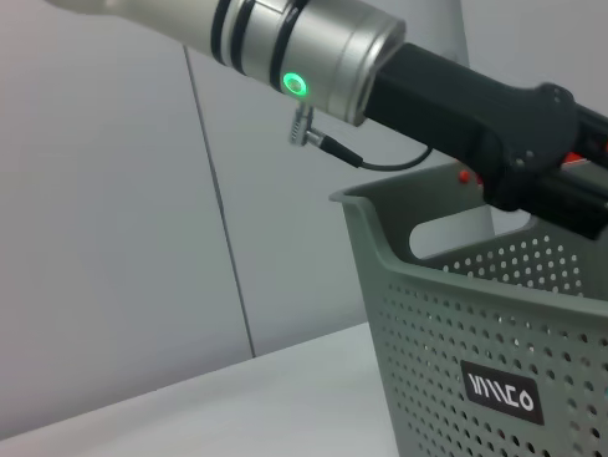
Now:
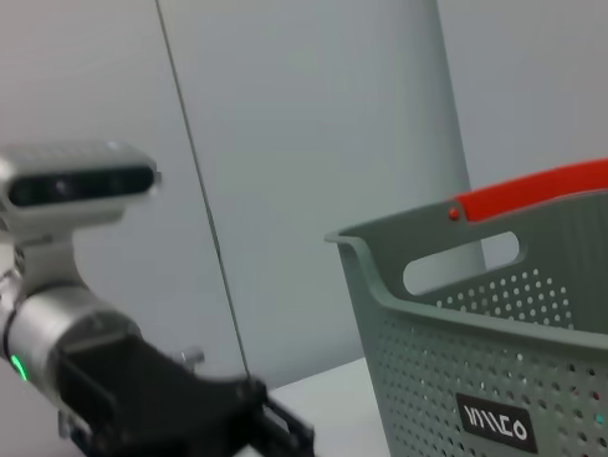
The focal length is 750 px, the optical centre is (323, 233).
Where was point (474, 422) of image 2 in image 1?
[478, 391]
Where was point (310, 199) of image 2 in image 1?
[317, 160]
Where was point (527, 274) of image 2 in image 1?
[538, 241]
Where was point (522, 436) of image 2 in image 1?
[529, 407]
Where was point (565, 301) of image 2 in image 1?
[575, 270]
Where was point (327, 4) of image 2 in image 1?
out of view
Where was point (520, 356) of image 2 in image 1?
[529, 325]
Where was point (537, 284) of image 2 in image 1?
[548, 251]
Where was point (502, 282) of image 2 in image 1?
[512, 248]
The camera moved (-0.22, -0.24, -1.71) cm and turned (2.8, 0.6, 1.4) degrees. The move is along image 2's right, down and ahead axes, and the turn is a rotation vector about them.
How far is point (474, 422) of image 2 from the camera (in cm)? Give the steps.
Match in image 1: (478, 391)
Lens distortion: small
Corrected for the turn = (478, 391) rotated by (-2.8, -0.6, -1.4) degrees = (476, 426)
Disparity in y = 426 - 422 = 4 px, too small to triangulate
Estimated depth ≈ 40.1 cm
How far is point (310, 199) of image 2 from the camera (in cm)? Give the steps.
Match in image 1: (317, 160)
Lens distortion: small
Corrected for the turn = (317, 160) rotated by (-2.8, -0.6, -1.4) degrees = (308, 197)
Disparity in x = 308 - 310 = -2 px, too small to triangulate
Estimated depth ≈ 91.4 cm
